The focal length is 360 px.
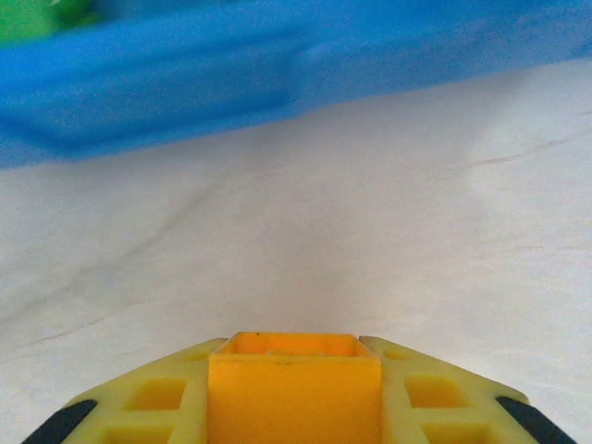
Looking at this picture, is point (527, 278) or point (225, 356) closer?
point (225, 356)

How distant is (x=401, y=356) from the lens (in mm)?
81

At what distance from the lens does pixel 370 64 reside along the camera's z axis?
0.08 meters

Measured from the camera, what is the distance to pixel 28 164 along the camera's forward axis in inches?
4.04

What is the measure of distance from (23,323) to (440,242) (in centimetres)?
14.6

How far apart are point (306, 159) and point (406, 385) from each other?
0.08 meters

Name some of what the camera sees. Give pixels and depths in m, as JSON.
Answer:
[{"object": "table", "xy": [388, 230], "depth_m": 0.124}, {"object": "blue tray", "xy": [184, 83], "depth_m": 0.079}, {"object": "orange brick", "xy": [294, 375], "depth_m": 0.061}]

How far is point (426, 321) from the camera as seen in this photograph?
0.397 ft

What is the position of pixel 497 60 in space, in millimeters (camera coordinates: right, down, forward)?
(55, -43, 95)

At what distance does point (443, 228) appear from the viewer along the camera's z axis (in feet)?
0.40

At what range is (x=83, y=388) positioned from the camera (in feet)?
0.40

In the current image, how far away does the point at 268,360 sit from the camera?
61 mm

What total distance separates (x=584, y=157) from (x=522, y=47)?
0.193 feet

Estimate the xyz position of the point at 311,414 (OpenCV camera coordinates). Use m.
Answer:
(0.003, 0.032, 0.060)

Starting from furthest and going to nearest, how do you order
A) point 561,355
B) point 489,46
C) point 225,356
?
point 561,355, point 489,46, point 225,356

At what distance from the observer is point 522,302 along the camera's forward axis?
0.12 m

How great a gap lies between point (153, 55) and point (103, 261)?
81 mm
